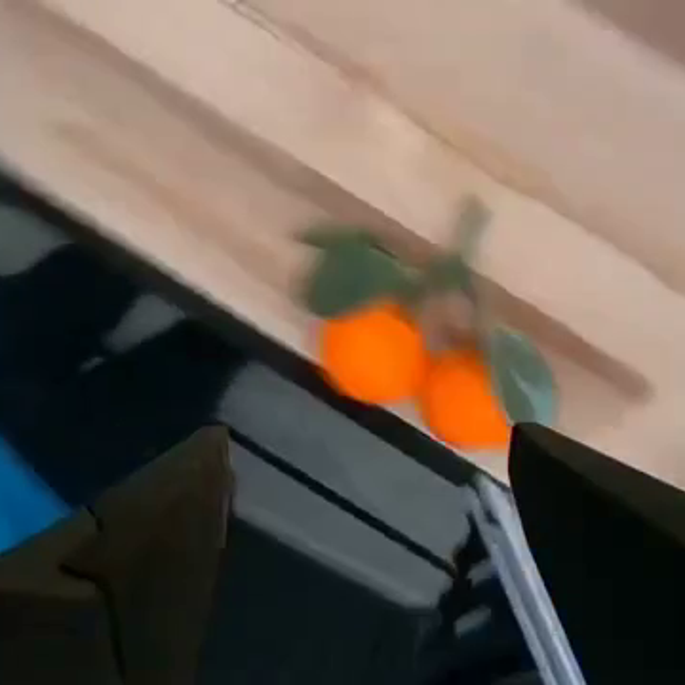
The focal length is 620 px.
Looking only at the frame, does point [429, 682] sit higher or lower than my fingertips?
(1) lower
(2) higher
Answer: (1) lower
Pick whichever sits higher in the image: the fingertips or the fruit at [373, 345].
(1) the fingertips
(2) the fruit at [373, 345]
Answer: (2) the fruit at [373, 345]
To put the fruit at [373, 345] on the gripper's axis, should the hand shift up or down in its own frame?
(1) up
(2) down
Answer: (2) down
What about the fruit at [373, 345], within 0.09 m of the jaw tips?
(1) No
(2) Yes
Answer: (1) No
